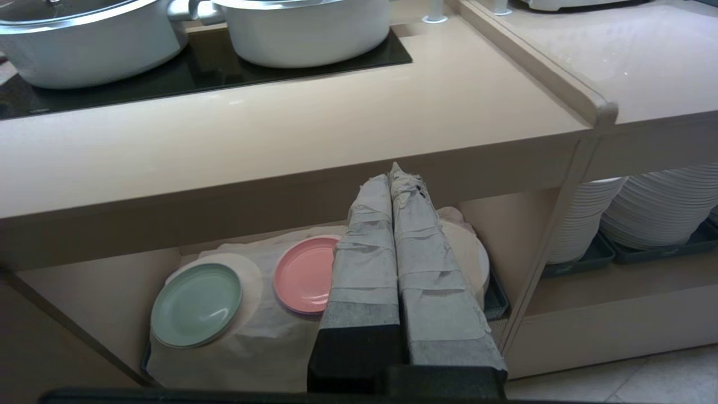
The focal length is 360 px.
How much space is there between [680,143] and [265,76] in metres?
0.64

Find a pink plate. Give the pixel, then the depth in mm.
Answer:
(305,274), 813 mm

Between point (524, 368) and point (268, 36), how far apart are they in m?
1.06

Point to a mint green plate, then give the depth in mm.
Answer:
[195,304], 779 mm

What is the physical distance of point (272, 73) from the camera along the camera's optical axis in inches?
25.35

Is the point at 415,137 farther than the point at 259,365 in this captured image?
No

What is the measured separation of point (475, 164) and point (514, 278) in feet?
1.28

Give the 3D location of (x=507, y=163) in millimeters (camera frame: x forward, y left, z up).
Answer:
(465, -192, 55)

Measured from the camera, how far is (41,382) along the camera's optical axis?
0.65m

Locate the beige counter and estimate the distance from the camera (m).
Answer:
(280, 129), 0.498 m

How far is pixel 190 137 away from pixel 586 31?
736mm

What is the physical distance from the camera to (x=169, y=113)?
566 mm

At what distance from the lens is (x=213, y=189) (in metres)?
0.42

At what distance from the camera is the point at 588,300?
825 millimetres

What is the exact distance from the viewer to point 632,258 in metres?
0.86

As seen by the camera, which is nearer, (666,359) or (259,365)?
(259,365)

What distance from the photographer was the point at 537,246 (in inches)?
25.05

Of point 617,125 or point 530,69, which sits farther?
point 530,69

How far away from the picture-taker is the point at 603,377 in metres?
1.06

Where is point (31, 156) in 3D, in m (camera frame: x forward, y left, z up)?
(0.502, 0.464, 0.070)
